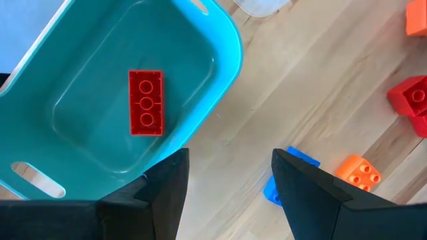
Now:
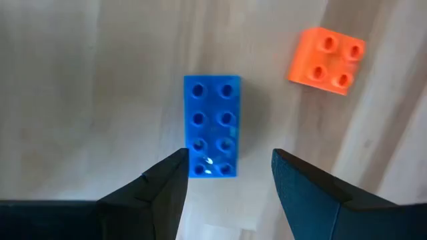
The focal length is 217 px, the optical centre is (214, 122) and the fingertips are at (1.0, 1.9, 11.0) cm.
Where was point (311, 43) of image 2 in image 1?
[358, 164]
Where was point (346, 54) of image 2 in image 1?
[372, 177]
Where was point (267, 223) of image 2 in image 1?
out of view
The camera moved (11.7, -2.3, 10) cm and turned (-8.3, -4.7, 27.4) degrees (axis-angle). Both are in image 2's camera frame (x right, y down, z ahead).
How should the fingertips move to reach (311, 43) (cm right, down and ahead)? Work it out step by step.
In image 1: (358, 164)
Lens distortion: small
With the camera's turn undone = (358, 164) rotated by (8.3, 4.7, -27.4) degrees = (381, 55)
Parallax in x = 381 - 311 = 70 px
Pixels from centre = 381 - 214 = 167 px
Depth = (focal length * move right - pixels from centre * move ahead) / parallax = (217 * 11.7 - 167 * 10) / 70 = (2538.9 - 1670) / 70 = 868.9 / 70 = 12.4 cm
Right of the camera = (x - centre x) * depth / focal length = (311 - 214) * 12.4 / 217 = 5.5 cm
Down from the camera = (y - centre y) * depth / focal length = (43 - 122) * 12.4 / 217 = -4.5 cm
Offset = (right, down, depth) - fingertips = (5.5, -4.5, 12.4) - (1.0, 1.9, 11.0) = (4.5, -6.4, 1.4) cm
Between the fingers? no
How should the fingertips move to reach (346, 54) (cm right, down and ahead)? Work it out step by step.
In image 1: (372, 177)
Lens distortion: small
With the camera's turn undone = (372, 177) rotated by (8.3, 4.7, -27.4) degrees = (401, 61)
Parallax in x = 401 - 346 = 55 px
Pixels from centre = 401 - 214 = 187 px
Depth = (focal length * move right - pixels from centre * move ahead) / parallax = (217 * 11.7 - 187 * 10) / 55 = (2538.9 - 1870) / 55 = 668.9 / 55 = 12.2 cm
Right of the camera = (x - centre x) * depth / focal length = (346 - 214) * 12.2 / 217 = 7.4 cm
Down from the camera = (y - centre y) * depth / focal length = (54 - 122) * 12.2 / 217 = -3.8 cm
Offset = (right, down, depth) - fingertips = (7.4, -3.8, 12.2) - (1.0, 1.9, 11.0) = (6.4, -5.7, 1.2) cm
Between the fingers? no
